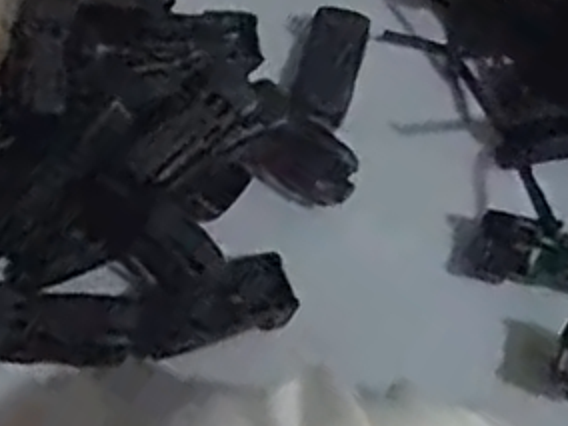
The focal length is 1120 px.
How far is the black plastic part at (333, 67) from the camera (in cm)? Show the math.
Opposite edges: (344, 8), (313, 117)
Real size ≈ 4.1 cm
Apparent size = √((344 - 313)² + (117 - 8)²) = 113 px
Depth = focal length × real size / apparent size = 1120 × 4.1 / 113 = 40.6 cm
